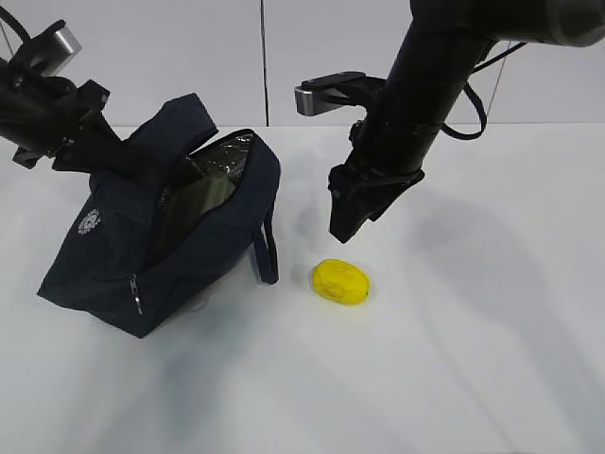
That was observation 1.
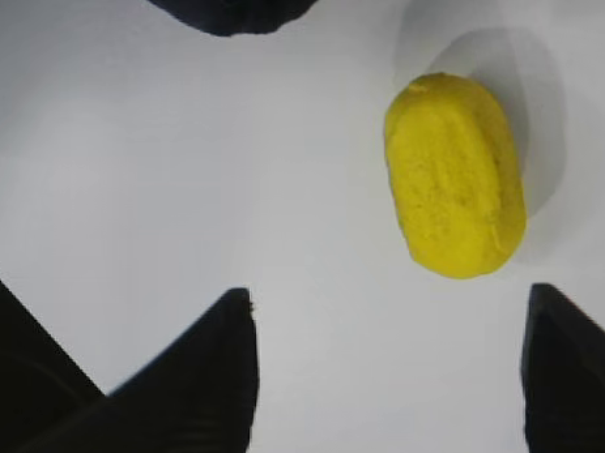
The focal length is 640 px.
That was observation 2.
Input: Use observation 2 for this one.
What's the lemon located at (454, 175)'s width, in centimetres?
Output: 4.1
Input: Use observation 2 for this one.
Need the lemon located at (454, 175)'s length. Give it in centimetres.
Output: 6.6
